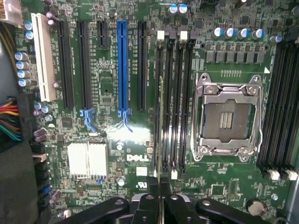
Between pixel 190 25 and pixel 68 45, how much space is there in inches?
5.06

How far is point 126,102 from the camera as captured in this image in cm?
20.1

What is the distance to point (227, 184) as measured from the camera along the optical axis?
0.229 meters

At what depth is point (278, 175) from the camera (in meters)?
0.206

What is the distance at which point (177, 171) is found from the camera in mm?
220

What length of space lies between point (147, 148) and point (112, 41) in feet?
0.414

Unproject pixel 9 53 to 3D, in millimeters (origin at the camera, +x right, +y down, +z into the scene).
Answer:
(-146, -64, 191)

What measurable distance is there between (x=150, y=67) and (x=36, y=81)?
128mm

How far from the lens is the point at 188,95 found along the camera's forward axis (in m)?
0.203

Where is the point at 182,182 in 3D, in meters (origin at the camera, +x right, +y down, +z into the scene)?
(0.042, 0.086, 0.230)

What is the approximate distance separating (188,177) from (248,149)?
0.258 feet

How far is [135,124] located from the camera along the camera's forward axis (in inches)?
8.40

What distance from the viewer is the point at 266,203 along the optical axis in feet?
0.771

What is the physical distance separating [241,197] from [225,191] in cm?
2.3

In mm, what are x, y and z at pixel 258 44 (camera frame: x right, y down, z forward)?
(114, -73, 190)

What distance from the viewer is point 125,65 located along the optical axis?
193mm

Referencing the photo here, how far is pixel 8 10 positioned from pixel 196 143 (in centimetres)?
22.9

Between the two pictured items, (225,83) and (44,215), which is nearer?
(225,83)

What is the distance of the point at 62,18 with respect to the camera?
0.188 meters

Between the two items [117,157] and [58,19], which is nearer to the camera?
[58,19]
